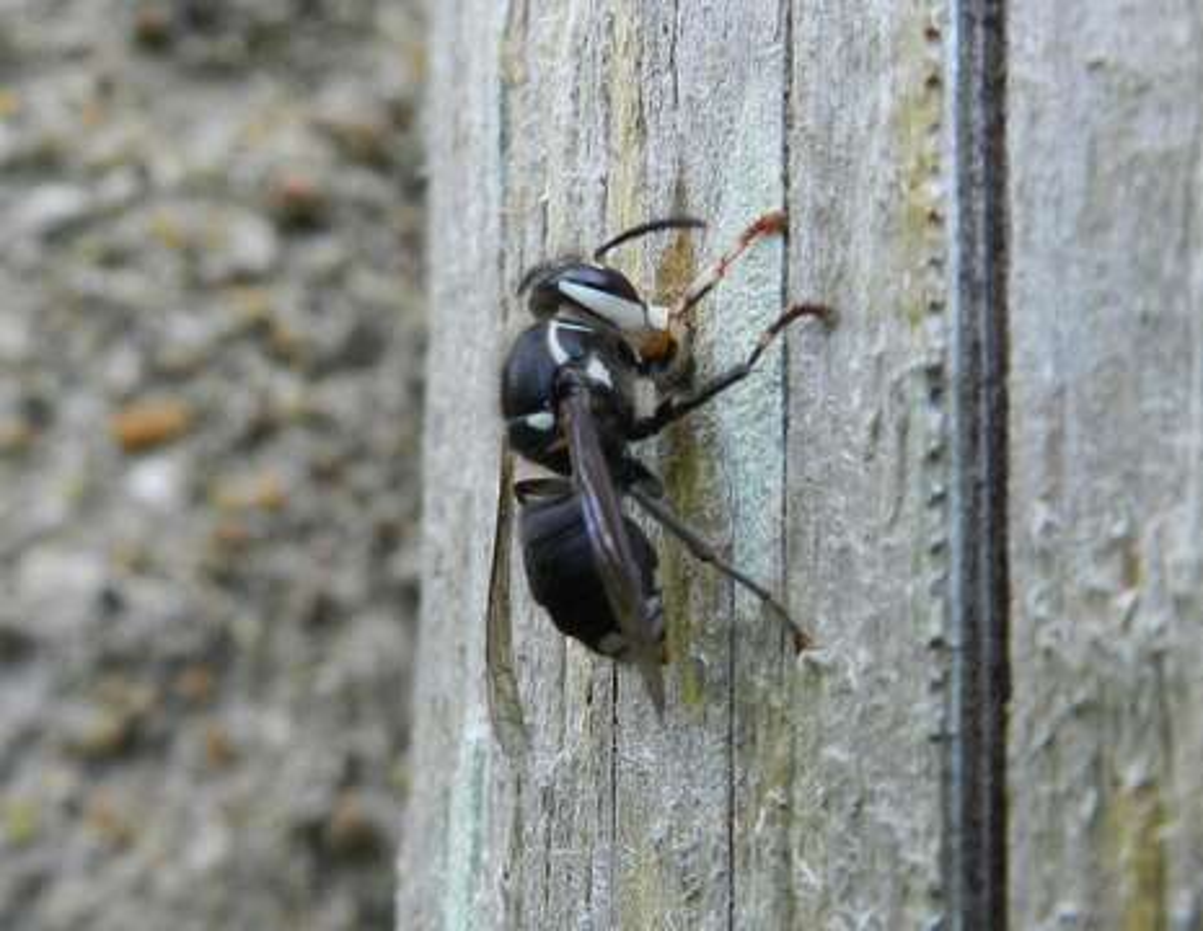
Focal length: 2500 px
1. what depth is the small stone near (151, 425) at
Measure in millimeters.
About 156 mm
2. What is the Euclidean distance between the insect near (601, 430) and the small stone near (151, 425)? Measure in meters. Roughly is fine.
About 0.07 m
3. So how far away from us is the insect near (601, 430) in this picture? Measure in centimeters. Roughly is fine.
About 10 cm
